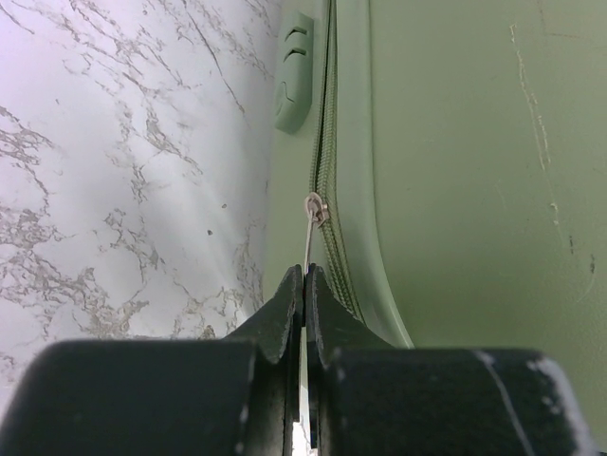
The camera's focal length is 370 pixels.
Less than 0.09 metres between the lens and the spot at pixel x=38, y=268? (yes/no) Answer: No
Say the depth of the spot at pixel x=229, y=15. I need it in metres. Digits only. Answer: 0.309
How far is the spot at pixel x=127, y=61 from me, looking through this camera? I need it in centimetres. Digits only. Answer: 24.7
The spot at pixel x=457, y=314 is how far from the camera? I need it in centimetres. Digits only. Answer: 11.9
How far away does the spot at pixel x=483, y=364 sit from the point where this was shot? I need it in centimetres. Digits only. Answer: 3.3
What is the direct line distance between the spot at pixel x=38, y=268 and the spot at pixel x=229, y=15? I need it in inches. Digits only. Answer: 9.6
